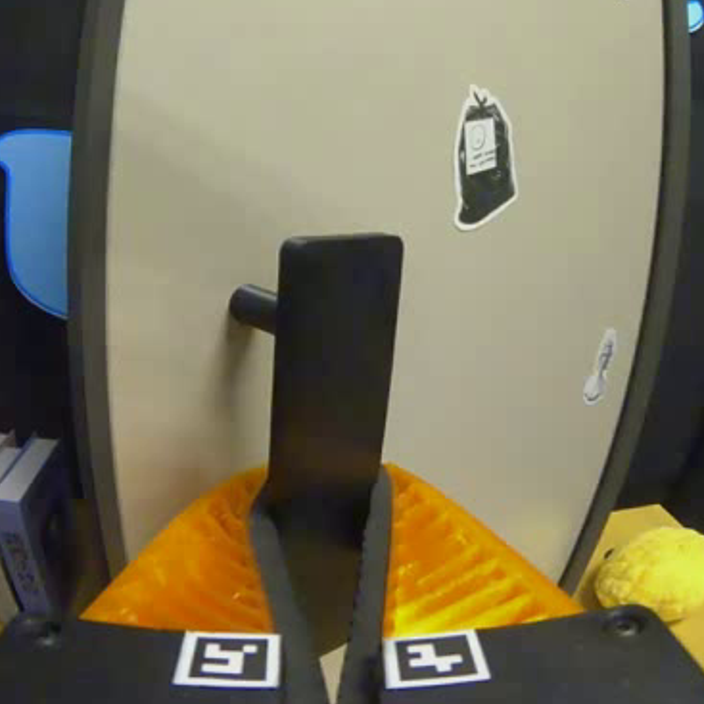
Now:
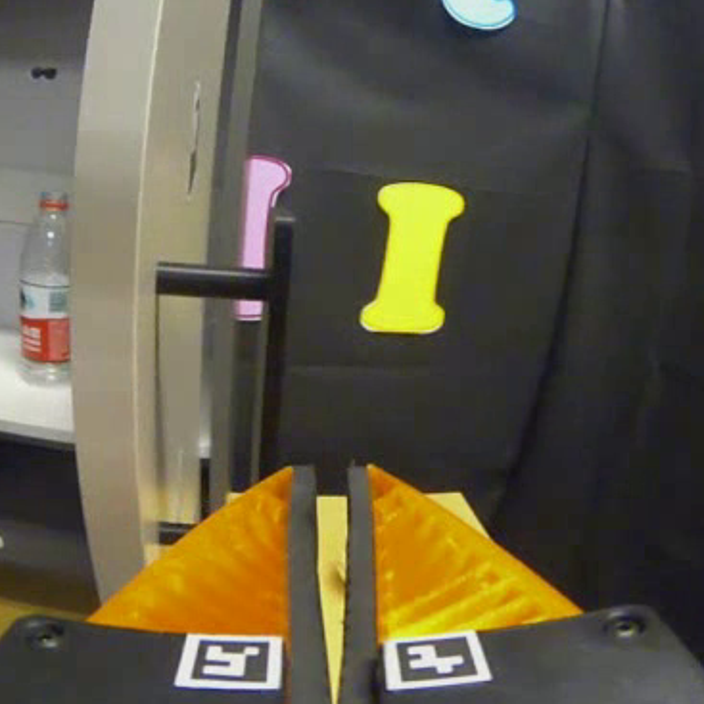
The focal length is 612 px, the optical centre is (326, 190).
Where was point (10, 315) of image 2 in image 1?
hidden
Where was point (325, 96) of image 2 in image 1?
hidden
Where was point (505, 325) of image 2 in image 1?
[689, 325]
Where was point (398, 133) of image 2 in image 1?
hidden
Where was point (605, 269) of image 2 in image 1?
out of view
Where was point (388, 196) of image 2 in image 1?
hidden
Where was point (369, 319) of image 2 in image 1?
hidden
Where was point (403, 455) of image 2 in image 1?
hidden
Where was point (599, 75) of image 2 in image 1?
out of view
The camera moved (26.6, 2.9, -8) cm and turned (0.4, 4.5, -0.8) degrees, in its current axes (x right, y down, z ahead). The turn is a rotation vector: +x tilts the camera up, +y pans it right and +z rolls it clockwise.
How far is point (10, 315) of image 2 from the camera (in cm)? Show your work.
Match in image 1: hidden, so can't triangulate
Estimated depth ≈ 70.1 cm
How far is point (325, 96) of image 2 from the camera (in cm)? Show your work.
Match in image 1: hidden, so can't triangulate
Estimated depth ≈ 100.5 cm
